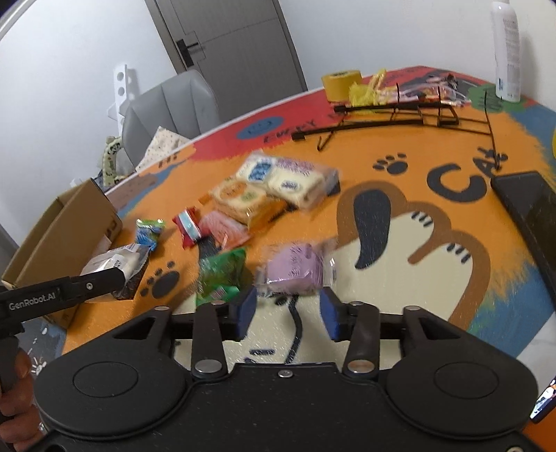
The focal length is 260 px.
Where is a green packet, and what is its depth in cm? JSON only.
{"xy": [221, 270], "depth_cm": 19.4}
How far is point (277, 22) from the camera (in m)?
1.503
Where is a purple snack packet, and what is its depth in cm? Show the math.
Position in the image: (294, 270)
Endpoints: (266, 268), (322, 268)
Apparent span = 322 - 266 = 56 px
Actual span ≈ 4.1 cm
Distance = focal length * actual span / apparent span = 260 * 4.1 / 56 = 19.0 cm
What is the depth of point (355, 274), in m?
0.193
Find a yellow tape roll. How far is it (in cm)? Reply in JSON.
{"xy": [336, 83], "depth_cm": 43.7}
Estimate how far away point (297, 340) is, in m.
0.169
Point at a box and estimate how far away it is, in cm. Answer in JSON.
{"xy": [80, 222], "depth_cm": 28.3}
